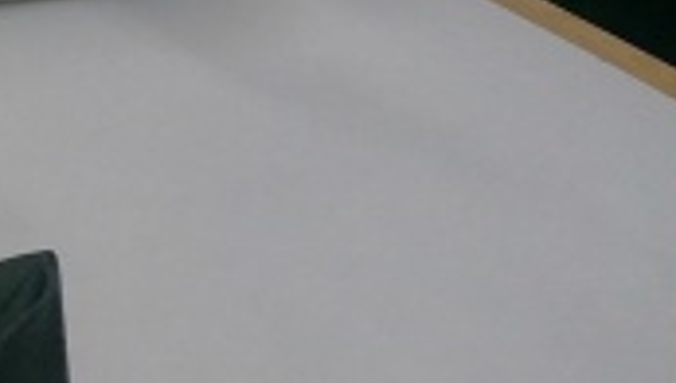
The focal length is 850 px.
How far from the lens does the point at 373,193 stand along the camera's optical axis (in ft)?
0.99

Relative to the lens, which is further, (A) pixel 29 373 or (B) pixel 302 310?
(B) pixel 302 310

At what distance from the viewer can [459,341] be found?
0.25 meters

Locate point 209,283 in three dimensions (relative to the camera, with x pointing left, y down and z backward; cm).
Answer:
(3.7, 2.7, -24.3)

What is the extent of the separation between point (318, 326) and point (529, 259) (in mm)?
88

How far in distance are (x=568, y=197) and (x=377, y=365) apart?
134mm

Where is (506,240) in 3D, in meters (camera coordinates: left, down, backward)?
(-0.058, 0.017, -0.295)

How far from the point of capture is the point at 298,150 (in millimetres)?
312

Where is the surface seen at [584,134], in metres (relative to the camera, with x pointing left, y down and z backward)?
(-0.107, -0.024, -0.377)

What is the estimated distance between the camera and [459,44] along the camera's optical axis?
0.43m

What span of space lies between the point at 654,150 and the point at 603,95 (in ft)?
0.15

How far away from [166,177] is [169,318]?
0.216 ft

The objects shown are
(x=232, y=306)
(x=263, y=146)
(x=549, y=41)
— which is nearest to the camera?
(x=232, y=306)

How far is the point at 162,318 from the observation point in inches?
8.93

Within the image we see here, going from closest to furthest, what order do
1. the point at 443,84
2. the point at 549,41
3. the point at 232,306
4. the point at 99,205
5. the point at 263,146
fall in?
the point at 232,306 < the point at 99,205 < the point at 263,146 < the point at 443,84 < the point at 549,41

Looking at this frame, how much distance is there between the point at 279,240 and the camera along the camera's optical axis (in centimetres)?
26.6

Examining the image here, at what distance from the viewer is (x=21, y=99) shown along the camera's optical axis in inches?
11.75

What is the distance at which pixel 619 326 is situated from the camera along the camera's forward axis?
0.886 feet

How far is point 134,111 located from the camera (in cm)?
30.9

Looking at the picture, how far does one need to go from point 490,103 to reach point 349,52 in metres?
0.07

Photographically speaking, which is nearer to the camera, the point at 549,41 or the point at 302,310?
the point at 302,310

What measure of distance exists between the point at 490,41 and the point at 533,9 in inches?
5.13

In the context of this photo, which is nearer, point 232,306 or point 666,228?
point 232,306
